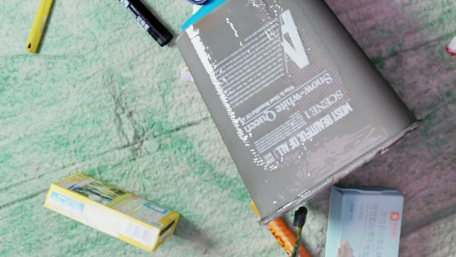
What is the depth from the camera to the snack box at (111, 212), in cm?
93.1
